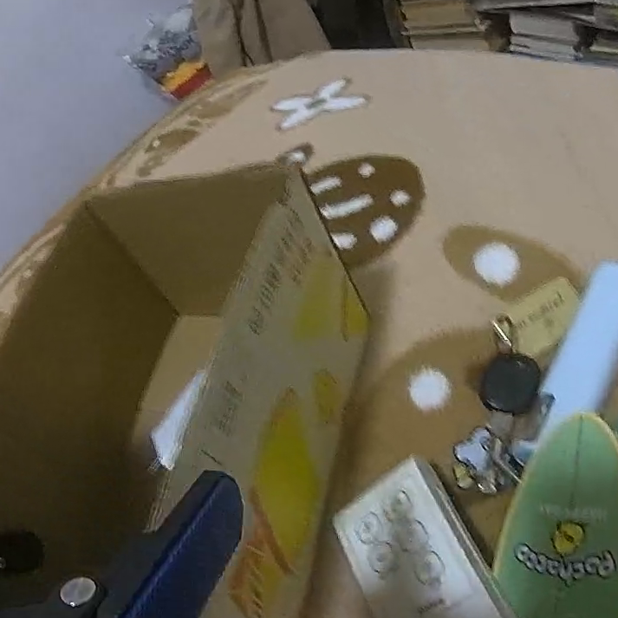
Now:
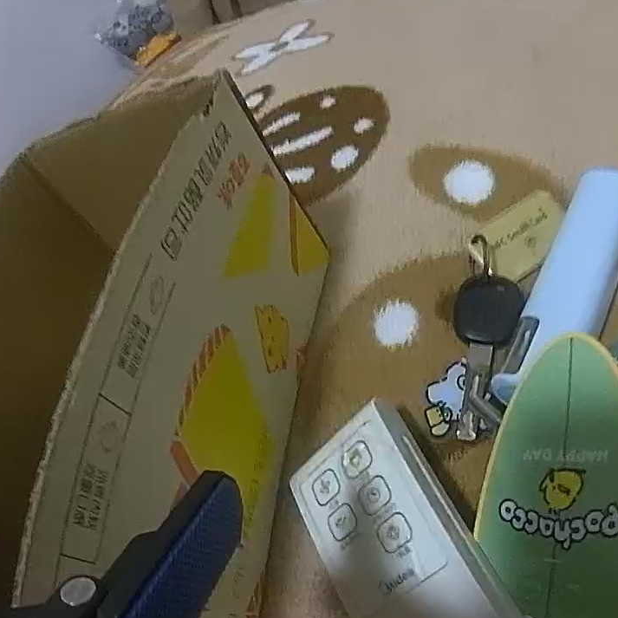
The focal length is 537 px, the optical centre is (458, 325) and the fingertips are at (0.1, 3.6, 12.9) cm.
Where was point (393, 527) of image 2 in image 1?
[427, 563]
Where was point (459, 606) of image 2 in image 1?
out of view
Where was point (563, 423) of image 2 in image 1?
[571, 484]
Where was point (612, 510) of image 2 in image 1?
[607, 556]
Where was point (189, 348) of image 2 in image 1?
[264, 408]
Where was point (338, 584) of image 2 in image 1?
[374, 608]
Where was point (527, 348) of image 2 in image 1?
[543, 420]
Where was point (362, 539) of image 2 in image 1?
[400, 572]
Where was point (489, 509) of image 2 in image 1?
[507, 551]
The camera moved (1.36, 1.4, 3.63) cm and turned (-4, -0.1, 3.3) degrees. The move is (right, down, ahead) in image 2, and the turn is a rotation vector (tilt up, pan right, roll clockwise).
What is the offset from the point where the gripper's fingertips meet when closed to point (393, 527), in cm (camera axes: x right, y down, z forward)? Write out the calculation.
Match in image 1: (427, 563)
Lens distortion: noticeable, but triangulation still works here
Corrected for the turn = (427, 563) rotated by (4, 0.1, -3.3) degrees = (441, 521)
Shift in x = 441 − 393 = 48 px
Pixels from centre = 441 − 458 = -17 px
Depth = (focal length × move right − pixels from centre × move ahead) ÷ shift = (537 × 1.36 − (-17) × 3.63) ÷ 48 = (730.32 − (-61.71)) ÷ 48 = 792.03 ÷ 48 = 16.5 cm
Right of the camera ≈ -2.1 cm
Down from the camera ≈ 6.6 cm
From the fingertips = (right, down, depth) − fingertips = (-2.1, 6.6, 16.5) − (0.1, 3.6, 12.9) = (-2.2, 3.0, 3.6) cm
Between the fingers? no
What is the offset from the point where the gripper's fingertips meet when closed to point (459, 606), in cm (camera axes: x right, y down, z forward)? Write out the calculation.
Match in image 1: out of view, so can't triangulate
Depth ≈ 13.9 cm
Right of the camera ≈ 0.0 cm
Down from the camera ≈ 8.1 cm
From the fingertips = (right, down, depth) − fingertips = (0.0, 8.1, 13.9) − (0.1, 3.6, 12.9) = (-0.1, 4.5, 1.0) cm
Between the fingers? no
